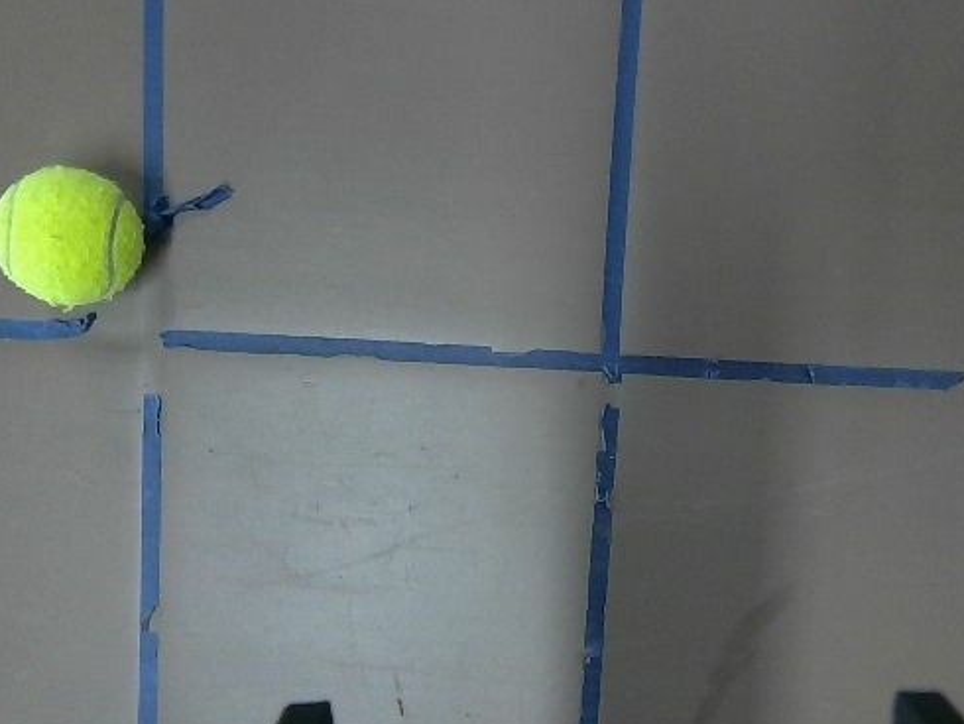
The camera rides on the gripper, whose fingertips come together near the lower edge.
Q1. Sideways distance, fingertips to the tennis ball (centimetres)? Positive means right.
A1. -22.7

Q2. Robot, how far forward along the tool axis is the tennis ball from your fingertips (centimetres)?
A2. 26.2

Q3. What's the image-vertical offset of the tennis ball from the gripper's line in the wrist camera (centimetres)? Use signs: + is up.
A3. 10.1

